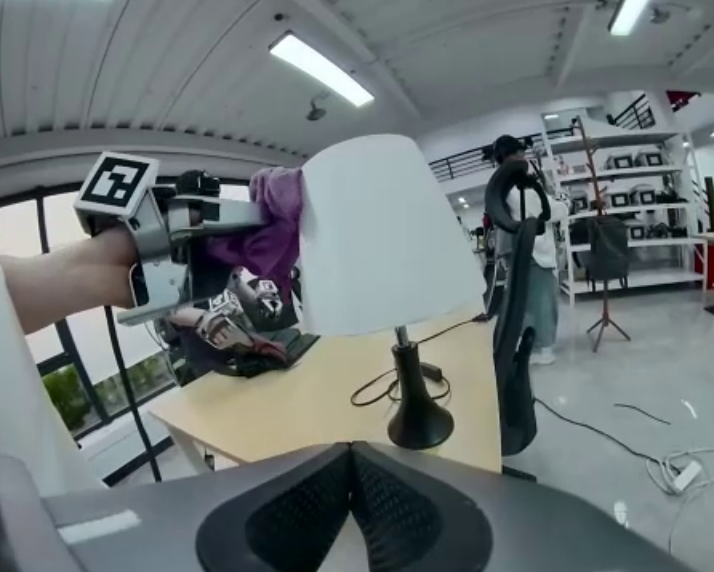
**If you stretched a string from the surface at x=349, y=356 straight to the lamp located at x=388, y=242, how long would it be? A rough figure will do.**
about 528 millimetres

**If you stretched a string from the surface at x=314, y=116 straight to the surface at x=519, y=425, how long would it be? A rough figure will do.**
about 2653 millimetres

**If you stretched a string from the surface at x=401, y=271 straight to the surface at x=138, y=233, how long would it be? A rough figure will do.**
about 211 millimetres

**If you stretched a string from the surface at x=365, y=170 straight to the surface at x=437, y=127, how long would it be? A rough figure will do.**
about 4038 millimetres

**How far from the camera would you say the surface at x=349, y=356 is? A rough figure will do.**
about 650 millimetres

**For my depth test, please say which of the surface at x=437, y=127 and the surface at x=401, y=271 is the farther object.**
the surface at x=437, y=127

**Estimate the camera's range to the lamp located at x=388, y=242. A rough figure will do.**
about 176 millimetres

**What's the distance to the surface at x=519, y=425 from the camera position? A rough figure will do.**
about 520 millimetres

